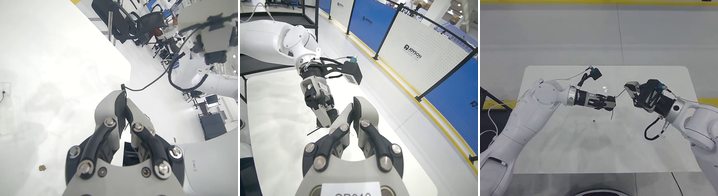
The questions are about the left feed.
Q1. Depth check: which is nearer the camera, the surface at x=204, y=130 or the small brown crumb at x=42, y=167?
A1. The small brown crumb at x=42, y=167.

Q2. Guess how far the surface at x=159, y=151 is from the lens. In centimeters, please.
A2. 6.6cm.

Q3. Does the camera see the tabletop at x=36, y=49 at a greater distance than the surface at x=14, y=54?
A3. Yep.

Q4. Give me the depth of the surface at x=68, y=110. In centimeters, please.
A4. 28.7cm.

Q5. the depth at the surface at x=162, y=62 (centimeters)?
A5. 390.6cm.

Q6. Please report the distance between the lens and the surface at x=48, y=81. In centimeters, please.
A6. 27.3cm.

